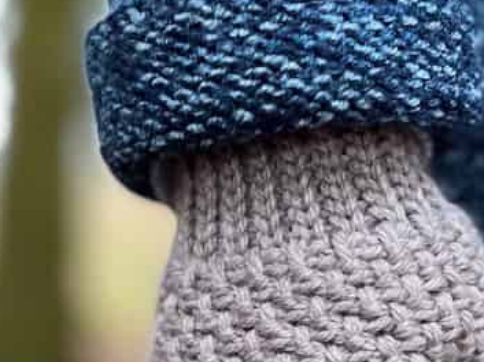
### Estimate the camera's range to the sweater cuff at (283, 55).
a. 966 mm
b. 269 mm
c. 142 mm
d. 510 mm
d

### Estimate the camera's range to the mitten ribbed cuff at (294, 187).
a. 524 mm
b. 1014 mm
a

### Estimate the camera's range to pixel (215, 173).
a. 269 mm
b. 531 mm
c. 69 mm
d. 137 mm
b

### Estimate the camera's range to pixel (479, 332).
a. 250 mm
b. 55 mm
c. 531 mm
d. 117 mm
c

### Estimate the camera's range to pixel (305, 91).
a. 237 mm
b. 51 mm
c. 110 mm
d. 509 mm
d

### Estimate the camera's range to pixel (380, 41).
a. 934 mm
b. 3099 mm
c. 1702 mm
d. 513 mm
d

